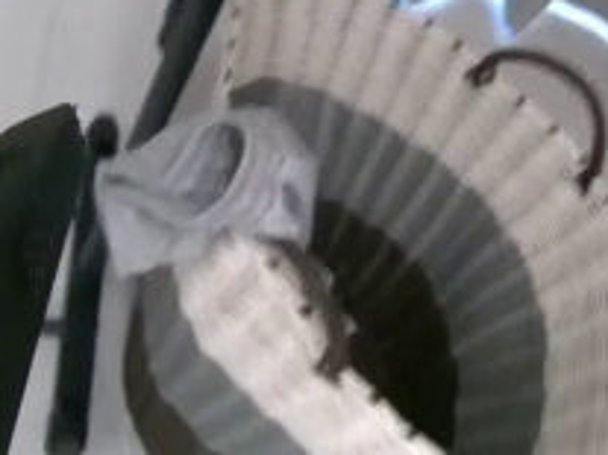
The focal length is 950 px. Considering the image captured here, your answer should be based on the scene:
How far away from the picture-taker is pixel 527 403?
891mm

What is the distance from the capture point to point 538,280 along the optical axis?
895 millimetres

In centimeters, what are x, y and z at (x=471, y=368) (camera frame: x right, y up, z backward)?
(17.7, -14.6, -99.6)

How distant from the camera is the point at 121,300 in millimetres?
1082

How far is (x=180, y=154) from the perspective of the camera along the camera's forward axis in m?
0.60

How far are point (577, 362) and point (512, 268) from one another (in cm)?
12.5

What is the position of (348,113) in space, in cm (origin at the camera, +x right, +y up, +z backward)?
(4.6, 11.6, -95.1)

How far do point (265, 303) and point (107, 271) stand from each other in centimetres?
45.1

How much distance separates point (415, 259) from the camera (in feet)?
3.42

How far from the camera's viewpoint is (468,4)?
149.8 cm

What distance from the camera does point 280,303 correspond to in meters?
0.67

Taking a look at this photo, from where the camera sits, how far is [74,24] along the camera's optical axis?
4.032 ft

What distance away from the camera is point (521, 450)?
87.3 centimetres

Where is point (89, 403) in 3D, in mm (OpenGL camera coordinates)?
(-222, -183, -1032)
